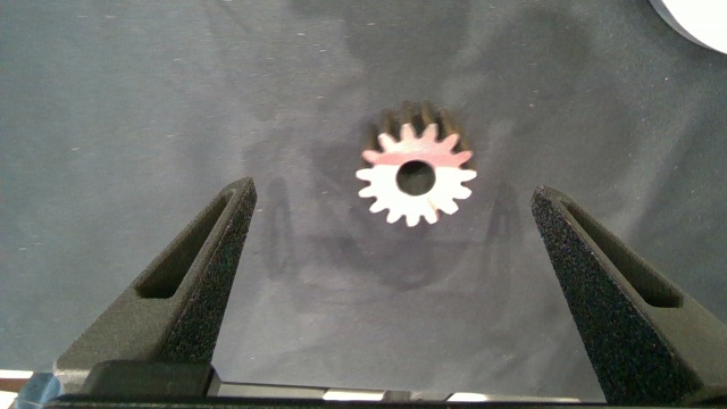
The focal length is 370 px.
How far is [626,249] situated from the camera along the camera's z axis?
0.302 feet

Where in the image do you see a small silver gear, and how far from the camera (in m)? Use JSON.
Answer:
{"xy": [415, 176], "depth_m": 0.139}

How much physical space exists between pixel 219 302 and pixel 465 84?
0.366 feet

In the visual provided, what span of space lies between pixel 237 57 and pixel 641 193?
178 millimetres

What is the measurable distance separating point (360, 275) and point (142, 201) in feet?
0.365

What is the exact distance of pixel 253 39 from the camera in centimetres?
13.1

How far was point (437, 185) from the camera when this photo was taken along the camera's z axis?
13.4cm

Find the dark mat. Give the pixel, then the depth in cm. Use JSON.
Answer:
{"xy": [135, 102], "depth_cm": 14.5}

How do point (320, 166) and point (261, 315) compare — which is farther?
point (261, 315)

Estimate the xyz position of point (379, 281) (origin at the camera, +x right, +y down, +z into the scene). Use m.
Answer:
(0.009, 0.041, 0.195)

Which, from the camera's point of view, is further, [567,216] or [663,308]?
[567,216]

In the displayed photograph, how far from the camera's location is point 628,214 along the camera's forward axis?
0.548 feet

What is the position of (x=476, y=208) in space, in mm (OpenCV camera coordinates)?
(52, 2, 168)

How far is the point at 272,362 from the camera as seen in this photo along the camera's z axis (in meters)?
0.241

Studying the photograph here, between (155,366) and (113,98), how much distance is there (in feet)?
0.416

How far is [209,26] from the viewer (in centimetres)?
12.9

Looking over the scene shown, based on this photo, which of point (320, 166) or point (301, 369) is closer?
point (320, 166)

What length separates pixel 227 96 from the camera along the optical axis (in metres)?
0.143

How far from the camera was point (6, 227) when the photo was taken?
18.4 centimetres
